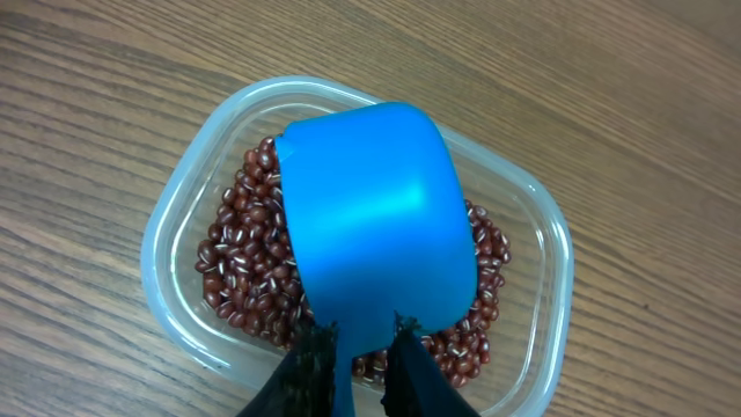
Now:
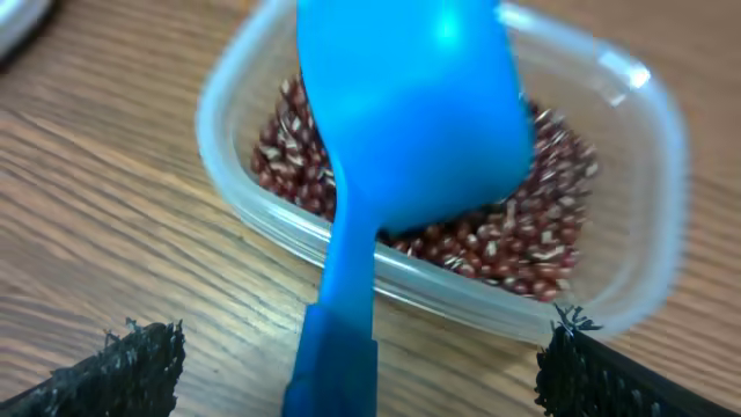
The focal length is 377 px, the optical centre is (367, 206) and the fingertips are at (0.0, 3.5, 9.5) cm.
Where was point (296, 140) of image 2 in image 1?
[238, 253]
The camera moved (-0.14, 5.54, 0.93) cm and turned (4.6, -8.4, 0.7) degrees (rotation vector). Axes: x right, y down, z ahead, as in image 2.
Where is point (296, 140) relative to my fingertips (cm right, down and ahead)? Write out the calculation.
In image 1: (238, 253)
Lens distortion: small
With the camera's turn undone = (238, 253) rotated by (-4.6, 8.4, -0.7) degrees = (297, 283)
Shift in y = 283 − 140 = 143 px
Pixels from centre = 283 − 206 = 77 px
Depth = (focal length × move down − pixels from centre × move ahead) ÷ shift = (377 × 5.54 − 77 × 0.93) ÷ 143 = (2088.58 − 71.61) ÷ 143 = 2016.97 ÷ 143 = 14.1 cm
Right of the camera = (x − centre x) × depth ÷ focal length = (296 − 367) × 14.1 ÷ 377 = -2.7 cm
Down from the camera = (y − centre y) × depth ÷ focal length = (140 − 206) × 14.1 ÷ 377 = -2.5 cm
Offset = (right, down, depth) − fingertips = (-2.7, -2.5, 14.1) − (0.0, 3.5, 9.5) = (-2.7, -6.0, 4.6) cm
Is that point where the fingertips would close? no
